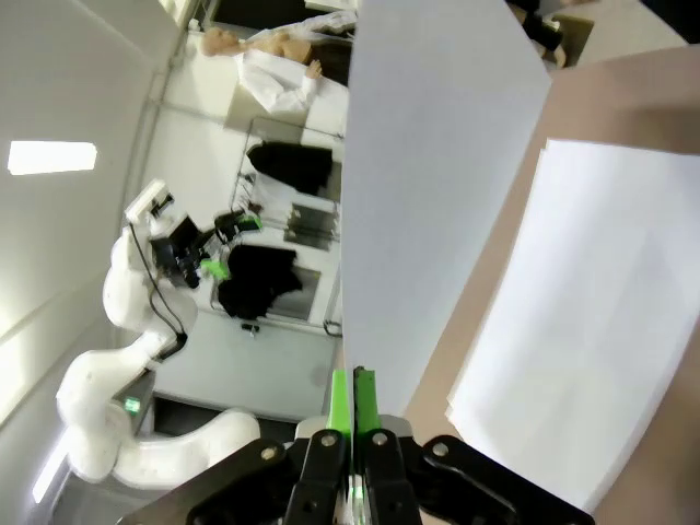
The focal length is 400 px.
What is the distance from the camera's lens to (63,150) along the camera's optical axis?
2.369 metres

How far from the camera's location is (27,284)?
223.9 centimetres

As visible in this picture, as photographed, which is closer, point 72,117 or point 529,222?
point 529,222

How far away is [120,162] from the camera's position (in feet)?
11.052

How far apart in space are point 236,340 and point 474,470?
4.706 metres

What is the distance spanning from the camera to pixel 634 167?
0.224 metres

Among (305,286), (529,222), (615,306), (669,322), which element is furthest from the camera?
(305,286)

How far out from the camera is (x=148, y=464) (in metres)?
0.718

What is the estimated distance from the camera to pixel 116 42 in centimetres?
253.9

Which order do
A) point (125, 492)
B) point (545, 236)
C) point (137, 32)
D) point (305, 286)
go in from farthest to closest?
point (305, 286) → point (125, 492) → point (137, 32) → point (545, 236)

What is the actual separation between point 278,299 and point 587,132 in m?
4.251

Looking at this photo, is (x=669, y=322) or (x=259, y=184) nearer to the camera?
(x=669, y=322)

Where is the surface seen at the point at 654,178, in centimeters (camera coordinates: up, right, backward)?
(6.4, 20.4, -20.5)

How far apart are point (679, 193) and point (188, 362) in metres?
5.007

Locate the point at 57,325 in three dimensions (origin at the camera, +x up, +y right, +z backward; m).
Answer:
(-0.442, -2.529, -2.704)

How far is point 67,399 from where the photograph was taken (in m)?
0.631

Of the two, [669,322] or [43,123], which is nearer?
[669,322]

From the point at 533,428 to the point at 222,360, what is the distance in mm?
4699

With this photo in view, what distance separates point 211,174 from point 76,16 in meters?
2.327

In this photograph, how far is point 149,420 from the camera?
4672mm

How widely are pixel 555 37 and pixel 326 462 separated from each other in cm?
191.4

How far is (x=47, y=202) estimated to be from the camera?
232.6cm

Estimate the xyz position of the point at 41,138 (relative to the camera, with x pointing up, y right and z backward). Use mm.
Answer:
(958, -2197, -2043)
